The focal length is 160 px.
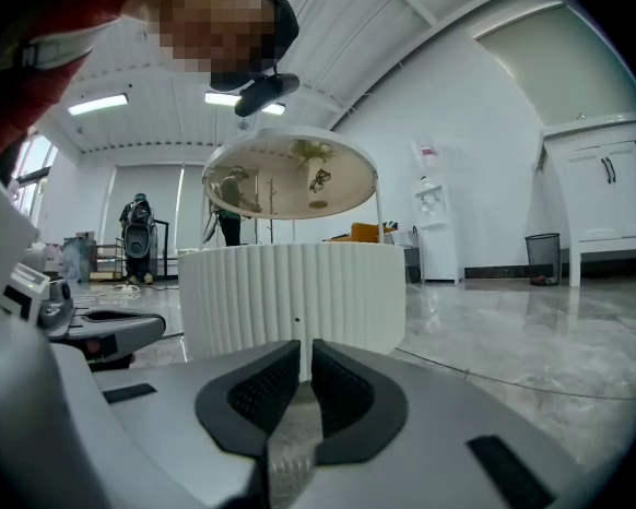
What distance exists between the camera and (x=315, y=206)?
75.7 centimetres

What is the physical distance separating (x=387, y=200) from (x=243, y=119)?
8.249ft

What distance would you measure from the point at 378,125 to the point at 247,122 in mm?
1997

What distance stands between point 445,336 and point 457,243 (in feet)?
3.711

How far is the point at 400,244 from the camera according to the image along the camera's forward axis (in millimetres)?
1167

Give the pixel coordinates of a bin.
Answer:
(542, 255)

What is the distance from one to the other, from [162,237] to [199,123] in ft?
7.345

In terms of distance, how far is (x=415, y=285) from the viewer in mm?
1098

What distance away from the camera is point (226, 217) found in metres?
1.875

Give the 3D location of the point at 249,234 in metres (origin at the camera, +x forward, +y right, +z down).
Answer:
(3.451, -1.495, -0.455)

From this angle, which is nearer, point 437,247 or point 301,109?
point 437,247

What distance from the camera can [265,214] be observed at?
78.6 centimetres

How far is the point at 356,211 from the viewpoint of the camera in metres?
2.338

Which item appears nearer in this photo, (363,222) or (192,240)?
(363,222)

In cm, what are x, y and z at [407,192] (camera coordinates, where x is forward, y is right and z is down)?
(165.6, 97.0, -67.2)

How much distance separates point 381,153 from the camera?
1.898 metres

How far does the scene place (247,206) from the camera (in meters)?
0.665

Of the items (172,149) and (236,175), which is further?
(172,149)
